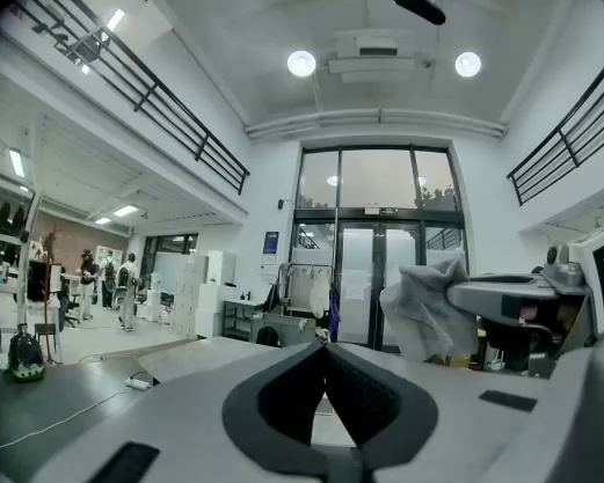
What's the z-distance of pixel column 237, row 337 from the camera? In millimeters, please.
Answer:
2857 mm
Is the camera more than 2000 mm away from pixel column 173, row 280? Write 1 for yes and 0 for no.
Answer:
1
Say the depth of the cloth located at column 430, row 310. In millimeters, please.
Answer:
149 mm
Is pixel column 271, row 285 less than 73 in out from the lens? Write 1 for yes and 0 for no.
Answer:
0
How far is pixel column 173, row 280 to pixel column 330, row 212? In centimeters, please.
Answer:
402.8 cm
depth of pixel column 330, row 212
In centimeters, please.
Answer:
353.2 cm
